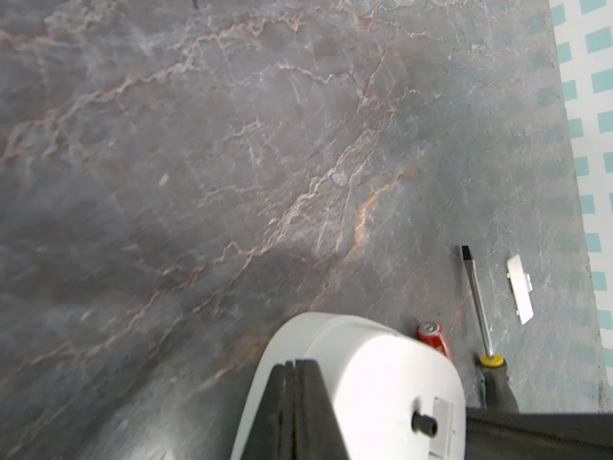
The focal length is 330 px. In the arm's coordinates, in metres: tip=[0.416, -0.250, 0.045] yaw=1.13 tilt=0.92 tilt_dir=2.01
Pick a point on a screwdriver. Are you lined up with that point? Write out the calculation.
Screwdriver: pixel (498, 395)
Going straight down, the gripper lands at: (234, 360)
Gap right in the image: about 0.196 m
Gap up in the image: about -0.049 m
Image right, in the arm's axes = (cos(yaw), sin(yaw)) = (cos(1.13), sin(1.13)) = (0.427, 0.904)
Image up, in the arm's axes = (-sin(yaw), cos(yaw)) = (-0.904, 0.427)
Move = gap right * image right + gap up * image up = 0.196 * (0.427, 0.904) + (-0.049) * (-0.904, 0.427) = (0.128, 0.156) m
Target = tip + move = (0.416, -0.250) + (0.128, 0.156) = (0.544, -0.094) m
Distance to move = sqrt(0.128^2 + 0.156^2) = 0.202 m
Lined up (within 0.02 m)? 0.202 >= 0.02, so no
